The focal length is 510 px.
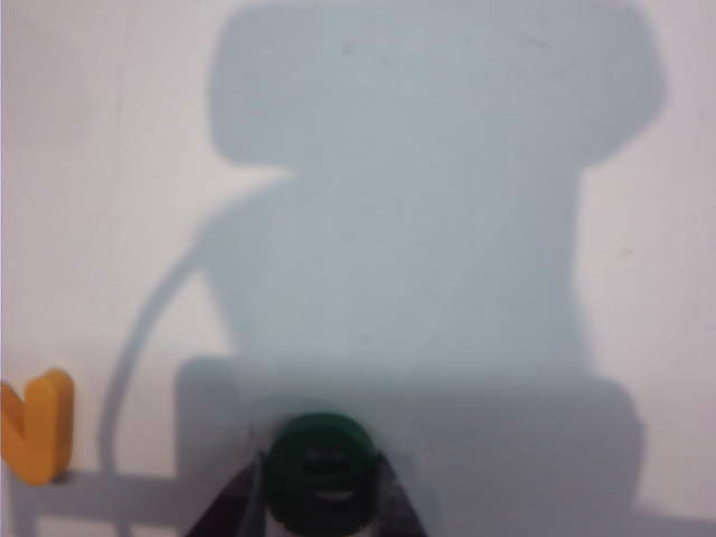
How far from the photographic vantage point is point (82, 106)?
0.330 ft

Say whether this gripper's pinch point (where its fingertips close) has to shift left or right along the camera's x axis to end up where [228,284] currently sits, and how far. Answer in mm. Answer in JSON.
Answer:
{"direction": "left", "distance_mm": 19}

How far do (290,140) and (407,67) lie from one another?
2.6cm

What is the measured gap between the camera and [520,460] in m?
0.104

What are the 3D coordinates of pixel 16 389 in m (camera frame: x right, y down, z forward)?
(-0.077, 0.027, 0.113)

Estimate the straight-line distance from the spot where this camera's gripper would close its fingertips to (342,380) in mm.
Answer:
17

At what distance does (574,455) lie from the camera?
0.102m

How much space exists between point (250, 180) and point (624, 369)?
0.081 m

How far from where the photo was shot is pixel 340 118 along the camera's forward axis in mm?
96

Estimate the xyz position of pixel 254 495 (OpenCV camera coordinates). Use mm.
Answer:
(-18, 38, 85)

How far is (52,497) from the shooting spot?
0.384ft

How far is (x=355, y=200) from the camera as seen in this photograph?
0.322ft

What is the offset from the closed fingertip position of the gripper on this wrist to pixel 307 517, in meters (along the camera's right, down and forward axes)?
(-0.002, 0.010, 0.000)

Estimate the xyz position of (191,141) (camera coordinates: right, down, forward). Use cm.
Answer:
(-3.4, -2.4, 10.0)

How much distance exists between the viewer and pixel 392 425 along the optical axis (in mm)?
105

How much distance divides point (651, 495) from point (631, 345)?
3.2 cm

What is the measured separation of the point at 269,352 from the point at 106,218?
0.043 meters

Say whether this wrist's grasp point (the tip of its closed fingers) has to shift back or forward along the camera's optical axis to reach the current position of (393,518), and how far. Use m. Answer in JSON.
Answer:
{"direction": "back", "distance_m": 0.017}

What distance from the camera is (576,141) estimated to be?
0.303 ft

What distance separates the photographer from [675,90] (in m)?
0.089

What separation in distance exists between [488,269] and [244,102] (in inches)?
2.23

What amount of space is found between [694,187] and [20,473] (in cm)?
14.8
